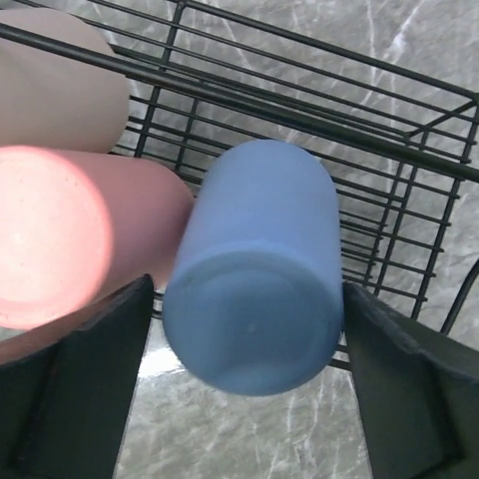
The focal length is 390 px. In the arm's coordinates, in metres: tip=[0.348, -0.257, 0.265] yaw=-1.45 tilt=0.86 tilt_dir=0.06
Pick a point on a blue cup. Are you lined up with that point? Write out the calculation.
Blue cup: at (254, 264)
Where the gripper would land if lowered straight down: (247, 288)
Offset right in the picture ≈ 0.002 m
Offset up in the picture ≈ 0.011 m
Picture right, in the arm's axes = (cos(yaw), sin(yaw)) = (cos(-1.45), sin(-1.45)) = (0.121, -0.993)
Picture up, in the arm's axes = (-sin(yaw), cos(yaw)) = (0.993, 0.121)
Move = offset right × picture right + offset up × picture up = 0.002 × (0.121, -0.993) + 0.011 × (0.993, 0.121) = (0.011, -0.001) m
Target = tip + move = (0.348, -0.257) + (0.011, -0.001) = (0.359, -0.258) m
Distance to move = √(0.011² + (-0.001)²) = 0.011 m
Lined up (within 0.02 m)? 0.011 < 0.02, so yes
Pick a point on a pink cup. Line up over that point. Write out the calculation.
Pink cup: at (31, 235)
Where the gripper would land if lowered straight down: (247, 288)
Offset right in the picture ≈ -0.069 m
Offset up in the picture ≈ 0.019 m
Picture right, in the arm's axes = (cos(yaw), sin(yaw)) = (cos(-1.45), sin(-1.45)) = (0.121, -0.993)
Picture up, in the arm's axes = (-sin(yaw), cos(yaw)) = (0.993, 0.121)
Move = offset right × picture right + offset up × picture up = -0.069 × (0.121, -0.993) + 0.019 × (0.993, 0.121) = (0.011, 0.071) m
Target = tip + move = (0.348, -0.257) + (0.011, 0.071) = (0.359, -0.186) m
Distance to move = √(0.011² + 0.071²) = 0.072 m
Lined up to begin with (within 0.02 m)? 0.072 ≥ 0.02, so no
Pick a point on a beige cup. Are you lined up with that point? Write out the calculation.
Beige cup: at (35, 80)
Where the gripper would land if lowered straight down: (247, 288)
Offset right in the picture ≈ -0.089 m
Offset up in the picture ≈ 0.083 m
Picture right, in the arm's axes = (cos(yaw), sin(yaw)) = (cos(-1.45), sin(-1.45)) = (0.121, -0.993)
Picture up, in the arm's axes = (-sin(yaw), cos(yaw)) = (0.993, 0.121)
Move = offset right × picture right + offset up × picture up = -0.089 × (0.121, -0.993) + 0.083 × (0.993, 0.121) = (0.072, 0.098) m
Target = tip + move = (0.348, -0.257) + (0.072, 0.098) = (0.420, -0.159) m
Distance to move = √(0.072² + 0.098²) = 0.122 m
Lined up (within 0.02 m)? 0.122 ≥ 0.02, so no
